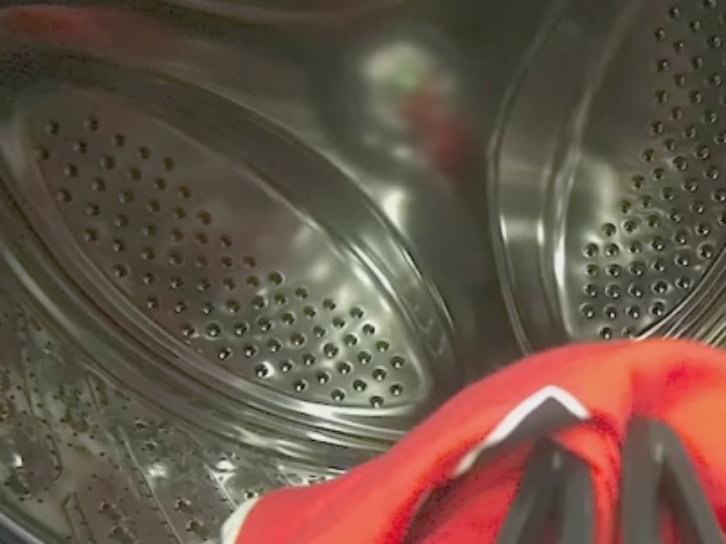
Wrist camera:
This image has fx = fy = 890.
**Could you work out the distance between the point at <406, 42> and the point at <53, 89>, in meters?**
0.196

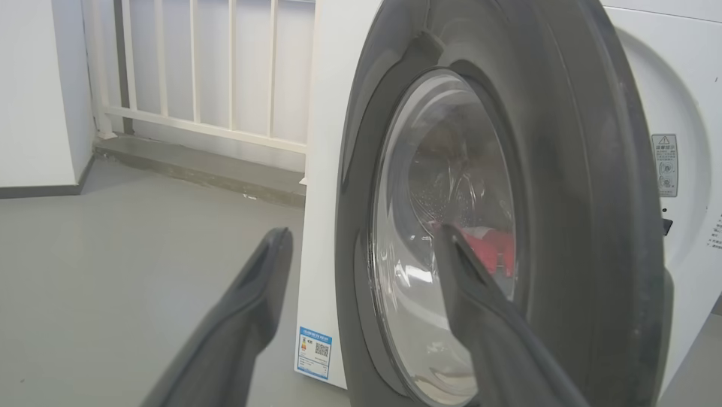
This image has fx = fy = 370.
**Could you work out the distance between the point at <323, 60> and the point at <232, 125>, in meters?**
0.957

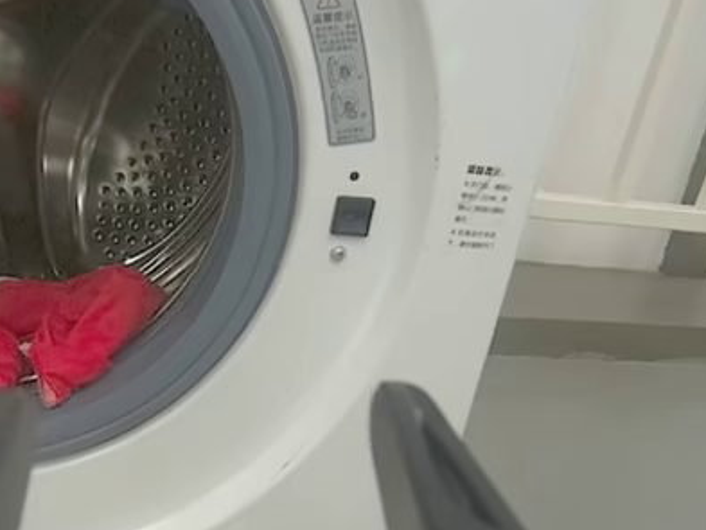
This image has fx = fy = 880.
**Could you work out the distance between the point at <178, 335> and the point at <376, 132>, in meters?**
0.154

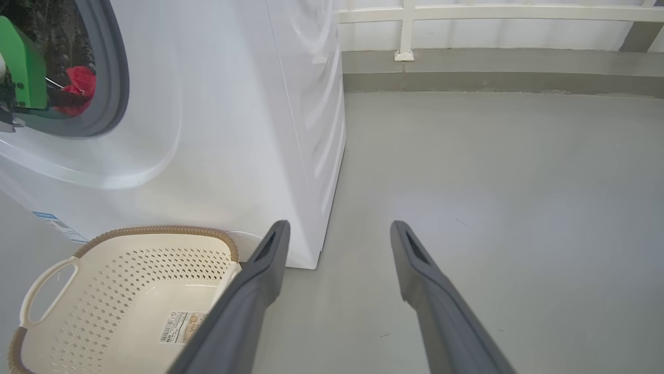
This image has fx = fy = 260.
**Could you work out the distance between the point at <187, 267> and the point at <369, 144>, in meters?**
0.522

